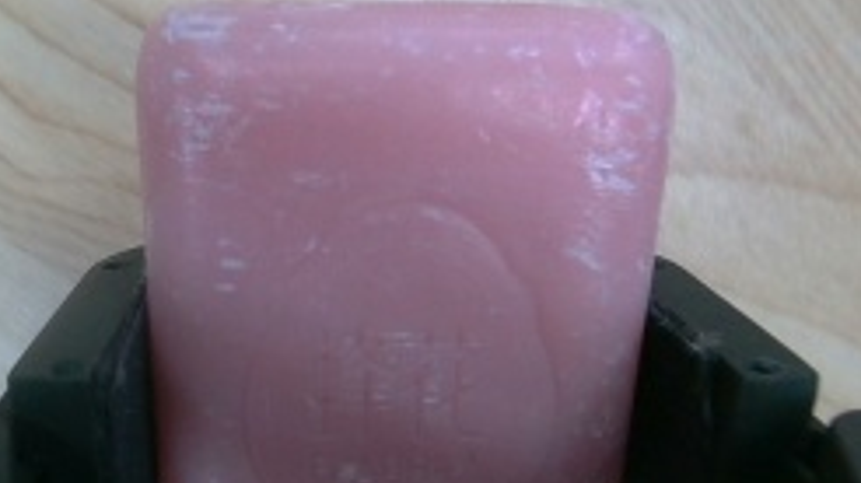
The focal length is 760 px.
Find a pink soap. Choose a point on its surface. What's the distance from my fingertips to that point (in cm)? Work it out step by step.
Where the fingertips would meet: at (394, 320), depth ≈ 11.2 cm
Pink soap: at (404, 152), depth ≈ 6.4 cm
Forward = object depth − fingertip depth = 6.4 − 11.2 = -4.8 cm
Right of the fingertips ≈ -0.3 cm
Down from the fingertips ≈ -1.7 cm
Distance = √(forward² + right² + down²) = √((-4.8)² + (-0.3)² + (-1.7)²) = 5.1 cm
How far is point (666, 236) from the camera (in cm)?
12.0
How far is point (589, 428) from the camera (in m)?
0.072
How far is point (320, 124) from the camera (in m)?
0.063
